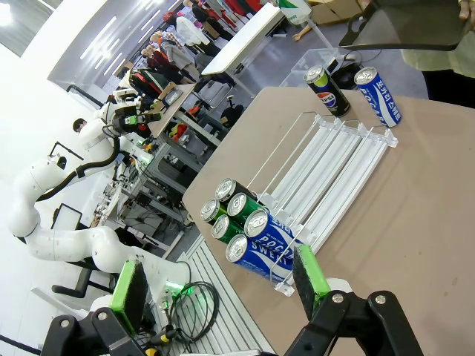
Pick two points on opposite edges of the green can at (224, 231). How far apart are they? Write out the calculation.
True size ~ 4.6 cm
Endpoints: (218, 240), (233, 222)
Apparent size = sqrt((233 - 218)**2 + (240 - 222)**2) = 23 px
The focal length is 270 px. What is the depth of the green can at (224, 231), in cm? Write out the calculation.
Distance from the camera = focal length * true size / apparent size = 270 * 4.6 / 23 = 54.0 cm
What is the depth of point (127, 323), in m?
0.093
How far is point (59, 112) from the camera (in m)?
3.357
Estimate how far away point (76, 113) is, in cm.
360.5
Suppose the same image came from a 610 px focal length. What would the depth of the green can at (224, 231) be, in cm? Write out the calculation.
Distance from the camera = focal length * true size / apparent size = 610 * 4.6 / 23 = 122.0 cm
